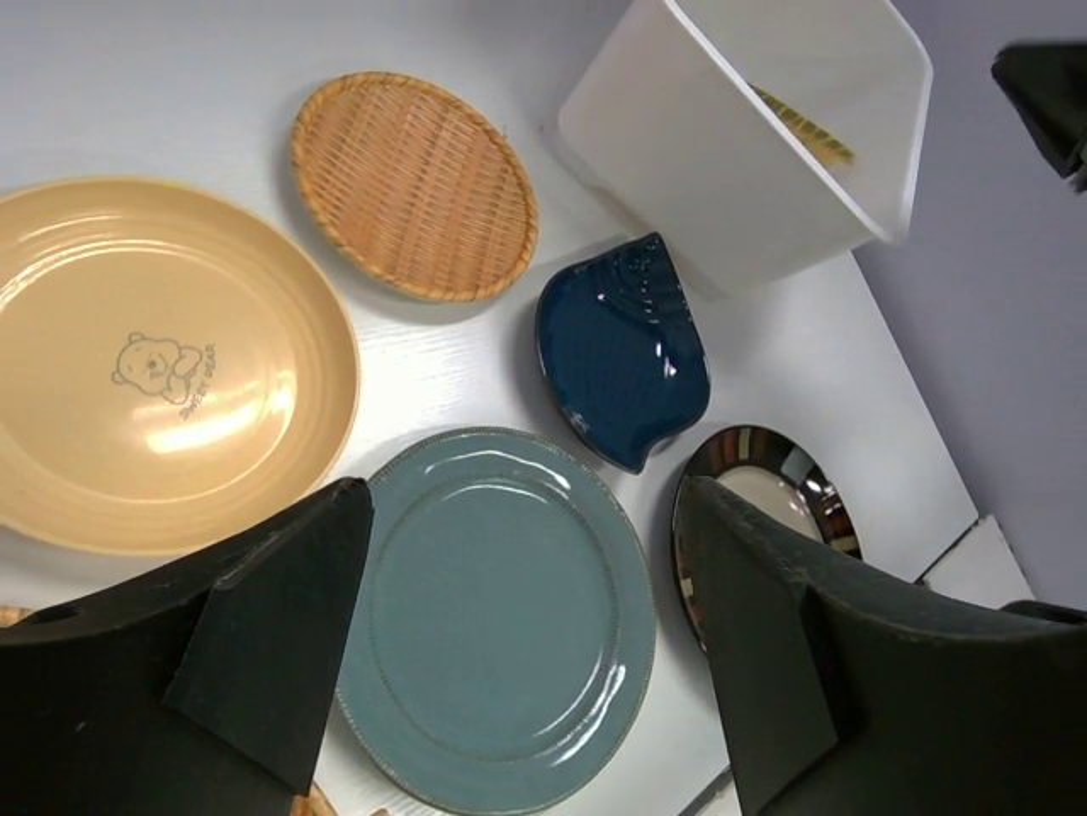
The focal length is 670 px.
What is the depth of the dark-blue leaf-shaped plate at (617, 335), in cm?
49.9
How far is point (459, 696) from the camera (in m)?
0.37
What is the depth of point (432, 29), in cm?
53.1
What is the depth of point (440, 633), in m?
0.37
